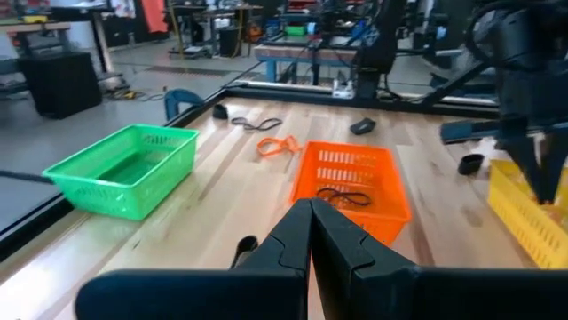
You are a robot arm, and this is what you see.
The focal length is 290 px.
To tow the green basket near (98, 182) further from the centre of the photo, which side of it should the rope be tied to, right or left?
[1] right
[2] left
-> [2] left
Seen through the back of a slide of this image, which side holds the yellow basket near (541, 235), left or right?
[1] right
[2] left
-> [2] left
